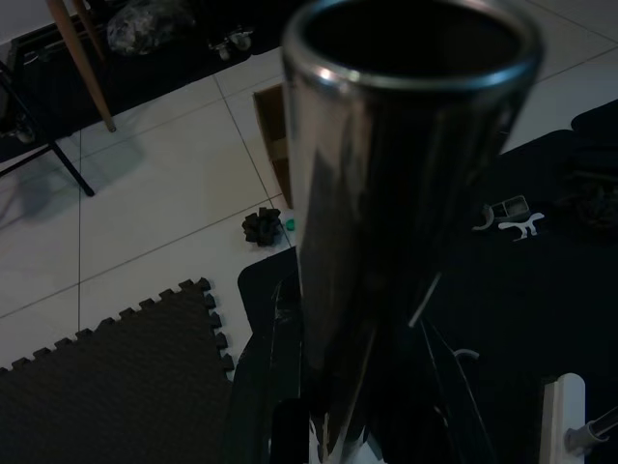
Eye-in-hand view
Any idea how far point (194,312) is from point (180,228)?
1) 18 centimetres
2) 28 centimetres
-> 2)
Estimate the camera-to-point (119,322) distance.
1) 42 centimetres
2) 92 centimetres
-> 2)
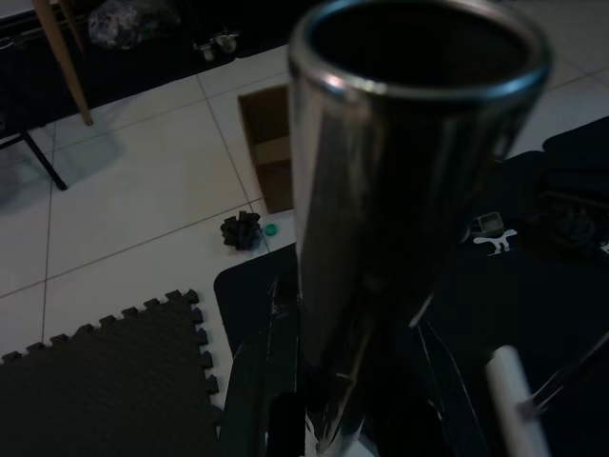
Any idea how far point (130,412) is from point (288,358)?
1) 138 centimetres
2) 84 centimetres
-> 2)
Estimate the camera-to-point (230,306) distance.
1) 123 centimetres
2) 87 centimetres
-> 2)
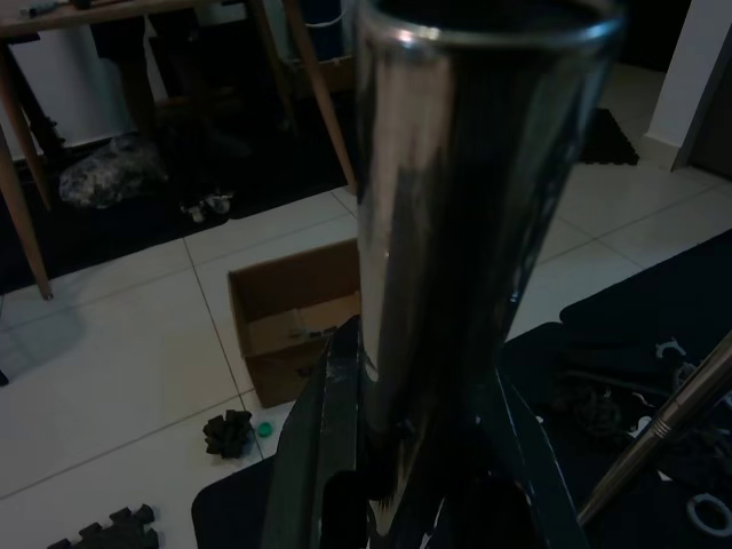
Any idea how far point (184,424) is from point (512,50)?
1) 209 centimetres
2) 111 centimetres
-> 2)
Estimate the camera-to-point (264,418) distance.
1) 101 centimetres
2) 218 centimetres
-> 1)
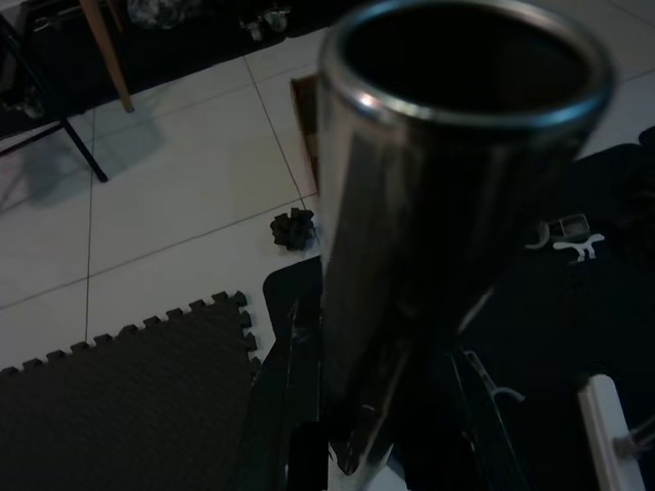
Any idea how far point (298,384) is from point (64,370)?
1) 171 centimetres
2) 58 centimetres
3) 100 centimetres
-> 3)
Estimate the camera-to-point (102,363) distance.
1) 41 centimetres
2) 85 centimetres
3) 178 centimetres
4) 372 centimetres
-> 2)
